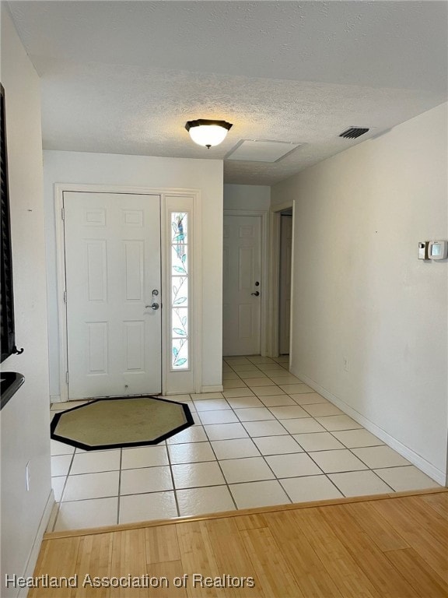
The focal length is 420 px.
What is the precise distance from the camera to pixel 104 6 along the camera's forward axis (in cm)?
153

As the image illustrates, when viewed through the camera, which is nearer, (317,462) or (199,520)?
(199,520)

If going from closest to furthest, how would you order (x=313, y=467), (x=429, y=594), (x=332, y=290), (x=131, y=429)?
(x=429, y=594)
(x=313, y=467)
(x=131, y=429)
(x=332, y=290)

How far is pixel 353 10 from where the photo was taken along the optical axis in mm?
1557

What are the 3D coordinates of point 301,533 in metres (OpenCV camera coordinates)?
(0.39, 1.19, 2.11)

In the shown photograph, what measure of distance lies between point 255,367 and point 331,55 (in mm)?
3890

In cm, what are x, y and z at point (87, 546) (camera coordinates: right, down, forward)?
(-66, 120, 201)

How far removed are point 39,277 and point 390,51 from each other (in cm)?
196

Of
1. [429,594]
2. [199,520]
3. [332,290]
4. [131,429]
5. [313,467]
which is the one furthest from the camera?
[332,290]

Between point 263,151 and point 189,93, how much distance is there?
4.82 ft

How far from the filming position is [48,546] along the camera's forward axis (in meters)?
2.00

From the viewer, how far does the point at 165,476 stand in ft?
8.78

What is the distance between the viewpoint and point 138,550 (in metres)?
1.99

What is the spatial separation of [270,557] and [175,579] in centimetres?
45

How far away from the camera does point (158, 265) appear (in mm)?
4098

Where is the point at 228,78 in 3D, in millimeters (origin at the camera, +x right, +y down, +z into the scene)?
(22, -1151, 2172)

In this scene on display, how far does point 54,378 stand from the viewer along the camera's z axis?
13.0 ft

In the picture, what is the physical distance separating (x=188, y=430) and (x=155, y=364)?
3.29ft

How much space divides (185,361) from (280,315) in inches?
79.5

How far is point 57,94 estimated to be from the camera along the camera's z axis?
243 cm

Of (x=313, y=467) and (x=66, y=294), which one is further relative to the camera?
(x=66, y=294)

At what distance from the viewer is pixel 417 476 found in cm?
268
